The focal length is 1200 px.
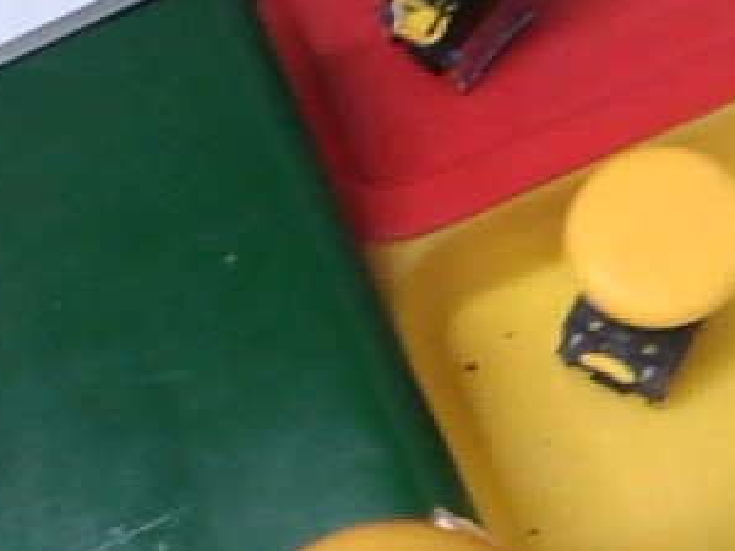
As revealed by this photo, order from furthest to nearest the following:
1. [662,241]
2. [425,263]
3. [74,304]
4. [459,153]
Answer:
1. [459,153]
2. [425,263]
3. [74,304]
4. [662,241]

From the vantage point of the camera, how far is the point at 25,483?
0.254 metres

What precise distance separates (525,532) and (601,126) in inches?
4.10

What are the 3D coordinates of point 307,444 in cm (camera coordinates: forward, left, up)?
(24.9, 1.2, -3.5)

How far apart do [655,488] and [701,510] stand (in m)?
0.013

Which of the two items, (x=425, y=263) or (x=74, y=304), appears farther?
(x=425, y=263)

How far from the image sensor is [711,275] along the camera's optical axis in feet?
0.793

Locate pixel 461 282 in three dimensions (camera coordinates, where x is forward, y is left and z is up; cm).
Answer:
(31.7, -2.5, -0.2)

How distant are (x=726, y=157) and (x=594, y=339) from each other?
0.237 feet

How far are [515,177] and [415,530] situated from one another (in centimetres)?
20.1

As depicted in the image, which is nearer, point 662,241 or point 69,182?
point 662,241

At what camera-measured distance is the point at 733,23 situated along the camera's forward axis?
1.116 ft

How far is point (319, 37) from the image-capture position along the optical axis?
35.5cm

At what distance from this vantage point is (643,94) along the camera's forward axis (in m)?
0.306

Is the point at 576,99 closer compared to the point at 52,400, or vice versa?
the point at 52,400

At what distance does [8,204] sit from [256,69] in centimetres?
6.3

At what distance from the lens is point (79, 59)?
28.3 cm

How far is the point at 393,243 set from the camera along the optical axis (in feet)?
0.993

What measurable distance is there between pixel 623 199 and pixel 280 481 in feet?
0.300

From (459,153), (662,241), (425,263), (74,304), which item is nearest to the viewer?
(662,241)

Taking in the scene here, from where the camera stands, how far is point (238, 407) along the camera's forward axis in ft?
0.831

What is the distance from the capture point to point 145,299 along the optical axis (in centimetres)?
26.3

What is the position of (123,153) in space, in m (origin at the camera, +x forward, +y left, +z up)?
(0.275, 0.055, 0.027)
